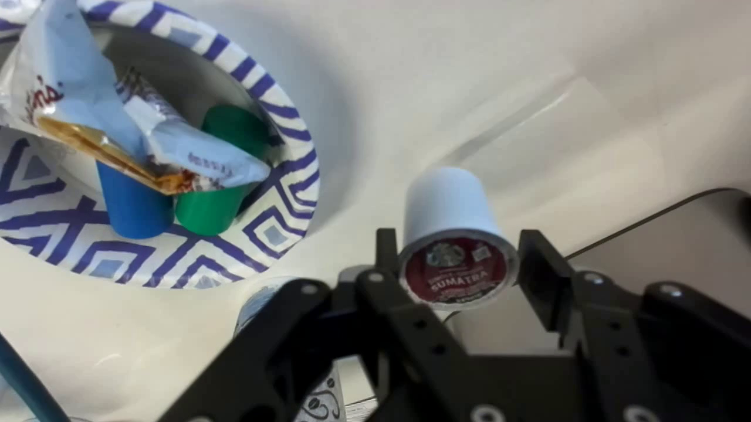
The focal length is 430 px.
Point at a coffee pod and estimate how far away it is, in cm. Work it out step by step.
Position in the image: (457, 257)
Endpoints: (414, 181), (479, 306)
Apparent span = √((479 − 414)² + (306 − 181)²) = 141 px
Real span ≈ 5.9 cm
Distance = focal length × real span / apparent span = 430 × 5.9 / 141 = 18.0 cm
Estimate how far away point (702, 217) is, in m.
0.269
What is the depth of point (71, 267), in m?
0.210
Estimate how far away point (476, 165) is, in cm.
24.2
